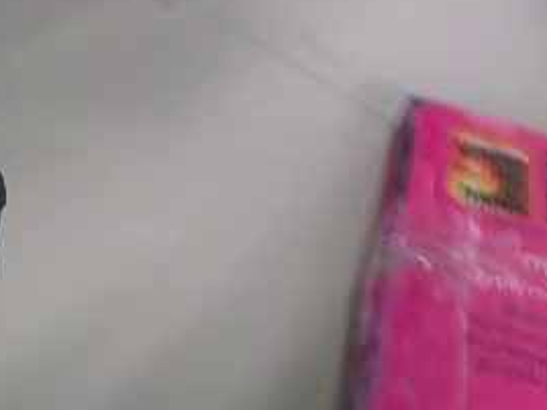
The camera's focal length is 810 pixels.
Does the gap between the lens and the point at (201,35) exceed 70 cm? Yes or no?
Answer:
no
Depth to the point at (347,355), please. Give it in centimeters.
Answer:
26.5 cm
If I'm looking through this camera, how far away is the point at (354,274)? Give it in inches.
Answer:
11.5 in
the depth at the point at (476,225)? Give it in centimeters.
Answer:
27.7 cm
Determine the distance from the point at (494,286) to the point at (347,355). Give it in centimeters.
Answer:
5.1 cm
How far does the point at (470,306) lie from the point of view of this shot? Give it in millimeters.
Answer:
246 mm
